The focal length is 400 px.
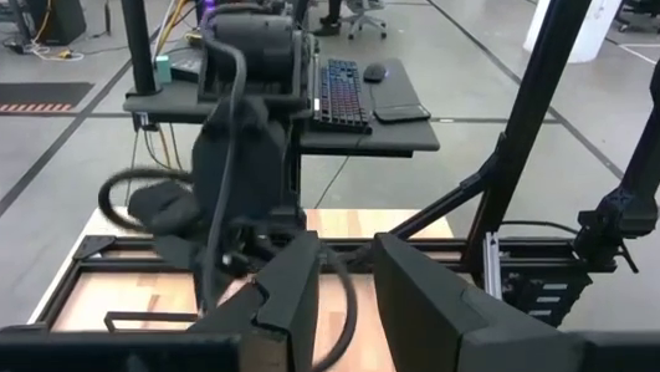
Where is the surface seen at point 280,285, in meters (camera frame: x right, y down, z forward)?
(-0.009, 0.018, 0.075)

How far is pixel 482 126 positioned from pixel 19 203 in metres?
2.983

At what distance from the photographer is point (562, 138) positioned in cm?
288.0

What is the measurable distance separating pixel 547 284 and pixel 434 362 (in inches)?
33.87

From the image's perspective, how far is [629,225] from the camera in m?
0.701

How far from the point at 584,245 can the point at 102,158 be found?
256.4cm

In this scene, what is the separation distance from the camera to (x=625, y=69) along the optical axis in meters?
4.081

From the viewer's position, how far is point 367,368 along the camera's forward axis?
24.61 inches

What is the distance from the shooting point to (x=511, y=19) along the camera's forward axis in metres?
5.078

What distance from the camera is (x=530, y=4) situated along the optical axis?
210.90 inches

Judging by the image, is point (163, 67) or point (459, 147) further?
point (459, 147)

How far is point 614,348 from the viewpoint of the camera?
36mm

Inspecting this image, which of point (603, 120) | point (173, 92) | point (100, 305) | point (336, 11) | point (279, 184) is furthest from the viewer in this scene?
point (336, 11)

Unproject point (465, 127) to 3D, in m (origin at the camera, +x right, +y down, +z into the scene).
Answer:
(0.972, -0.424, 2.948)

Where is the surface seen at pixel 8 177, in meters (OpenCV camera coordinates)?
(-1.893, -0.051, 2.247)

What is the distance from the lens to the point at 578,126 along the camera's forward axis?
303.1cm

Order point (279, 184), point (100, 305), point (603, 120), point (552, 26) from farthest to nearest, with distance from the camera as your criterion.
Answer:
point (603, 120) > point (100, 305) > point (552, 26) > point (279, 184)

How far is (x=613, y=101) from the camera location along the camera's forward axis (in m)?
3.443

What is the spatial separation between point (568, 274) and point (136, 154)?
2425 mm

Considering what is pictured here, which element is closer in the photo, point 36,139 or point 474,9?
point 36,139

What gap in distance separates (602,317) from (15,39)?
5150mm

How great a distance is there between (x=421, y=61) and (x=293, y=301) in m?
4.127

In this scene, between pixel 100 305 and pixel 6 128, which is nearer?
pixel 100 305
